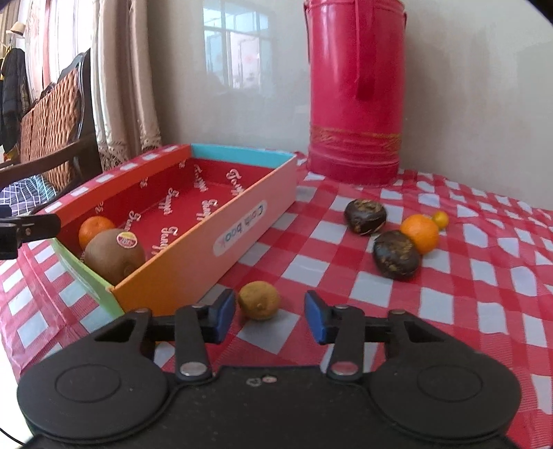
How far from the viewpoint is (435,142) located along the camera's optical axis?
1.238 feet

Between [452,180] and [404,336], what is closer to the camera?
[404,336]

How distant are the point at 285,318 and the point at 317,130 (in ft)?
0.922

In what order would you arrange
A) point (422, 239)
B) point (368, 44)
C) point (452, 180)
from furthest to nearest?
point (452, 180)
point (368, 44)
point (422, 239)

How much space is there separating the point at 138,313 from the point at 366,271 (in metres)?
0.175

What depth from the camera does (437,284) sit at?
181mm

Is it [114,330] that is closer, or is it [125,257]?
[114,330]

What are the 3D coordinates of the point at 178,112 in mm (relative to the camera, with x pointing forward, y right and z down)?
(620, -251, -338)

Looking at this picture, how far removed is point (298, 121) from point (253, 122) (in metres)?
0.108

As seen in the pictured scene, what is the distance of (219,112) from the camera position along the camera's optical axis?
565 millimetres

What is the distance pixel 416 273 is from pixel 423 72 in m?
0.372

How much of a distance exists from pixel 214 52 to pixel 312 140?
36.6 centimetres

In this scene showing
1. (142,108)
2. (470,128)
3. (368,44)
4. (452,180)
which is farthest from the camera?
(142,108)

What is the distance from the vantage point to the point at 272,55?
0.436 metres

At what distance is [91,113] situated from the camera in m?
0.612

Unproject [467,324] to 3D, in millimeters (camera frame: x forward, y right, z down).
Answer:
(142, 149, 67)

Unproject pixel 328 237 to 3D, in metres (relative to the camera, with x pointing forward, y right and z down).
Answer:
(0.247, 0.057, 0.002)

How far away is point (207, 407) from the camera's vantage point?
0.143 ft

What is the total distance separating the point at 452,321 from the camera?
0.148m

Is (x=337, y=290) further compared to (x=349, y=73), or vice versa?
(x=349, y=73)

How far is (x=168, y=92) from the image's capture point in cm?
60.1

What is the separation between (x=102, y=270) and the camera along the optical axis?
162 mm

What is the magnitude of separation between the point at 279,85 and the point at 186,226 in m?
0.375
